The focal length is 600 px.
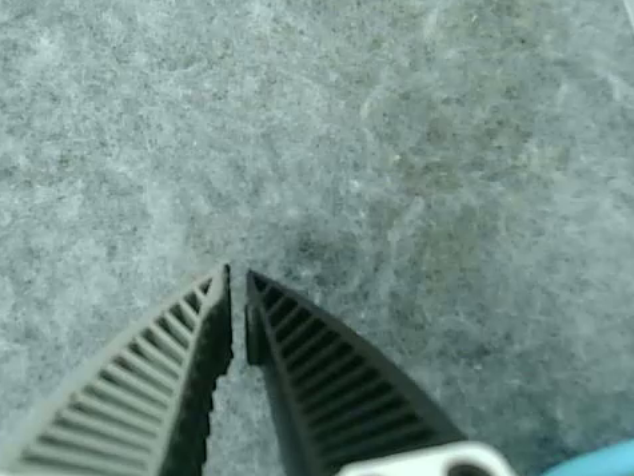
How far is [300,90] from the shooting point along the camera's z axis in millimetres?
170

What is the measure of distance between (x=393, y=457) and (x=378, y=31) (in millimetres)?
127

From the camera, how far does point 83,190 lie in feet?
0.551

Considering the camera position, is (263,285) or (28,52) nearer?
(263,285)

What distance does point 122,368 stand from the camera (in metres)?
0.099

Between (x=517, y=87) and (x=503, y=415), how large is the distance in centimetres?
8.8

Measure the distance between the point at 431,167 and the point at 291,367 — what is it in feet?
0.274

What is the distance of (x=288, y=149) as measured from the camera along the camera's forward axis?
0.168m

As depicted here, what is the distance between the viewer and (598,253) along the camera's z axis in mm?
162

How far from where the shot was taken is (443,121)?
0.550 ft

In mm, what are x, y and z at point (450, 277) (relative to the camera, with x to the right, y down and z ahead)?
(35, 10, 162)

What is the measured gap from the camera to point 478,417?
15.7 cm

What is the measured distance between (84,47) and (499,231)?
0.130 meters

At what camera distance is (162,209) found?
16.7 cm

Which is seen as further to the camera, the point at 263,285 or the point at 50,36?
the point at 50,36

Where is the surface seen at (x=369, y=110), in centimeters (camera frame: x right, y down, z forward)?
(1.5, -3.6, 16.9)

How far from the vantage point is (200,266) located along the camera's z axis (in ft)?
0.538

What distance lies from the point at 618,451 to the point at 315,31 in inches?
5.29

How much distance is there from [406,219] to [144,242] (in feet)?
0.237

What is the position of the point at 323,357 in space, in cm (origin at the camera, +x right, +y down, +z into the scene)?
(0.1, 2.0, 10.4)

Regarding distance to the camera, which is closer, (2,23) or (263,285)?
(263,285)
